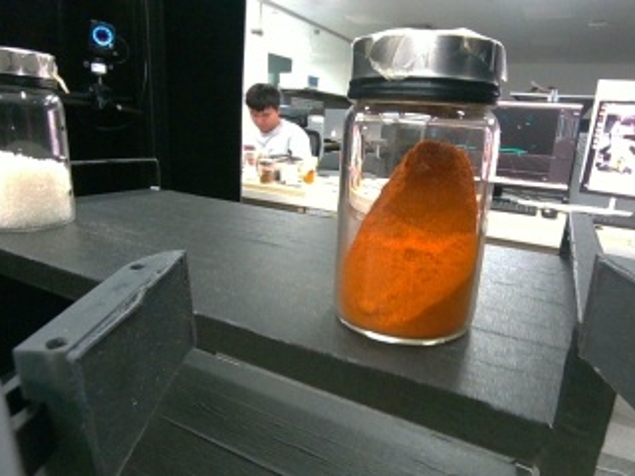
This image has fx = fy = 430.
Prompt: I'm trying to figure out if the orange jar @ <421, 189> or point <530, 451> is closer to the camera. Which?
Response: Point <530, 451>

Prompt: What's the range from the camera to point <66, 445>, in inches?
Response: 2.5 inches

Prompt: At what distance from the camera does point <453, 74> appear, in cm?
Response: 13.1 centimeters

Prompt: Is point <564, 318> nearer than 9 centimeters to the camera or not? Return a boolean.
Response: False

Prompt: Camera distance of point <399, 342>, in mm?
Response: 146 millimeters

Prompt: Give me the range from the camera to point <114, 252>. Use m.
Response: 0.234 meters

